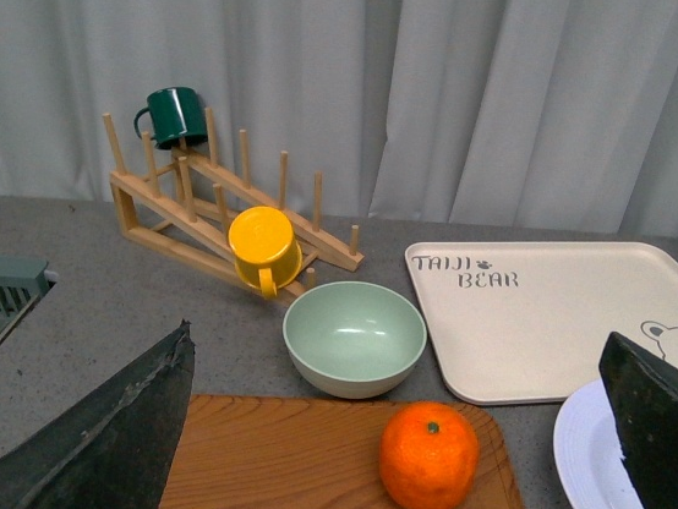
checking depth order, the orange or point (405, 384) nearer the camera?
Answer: orange
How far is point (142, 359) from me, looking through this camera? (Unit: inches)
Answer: 3.4
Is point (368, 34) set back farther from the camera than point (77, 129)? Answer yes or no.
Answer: no
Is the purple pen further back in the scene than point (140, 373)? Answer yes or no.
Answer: not in frame
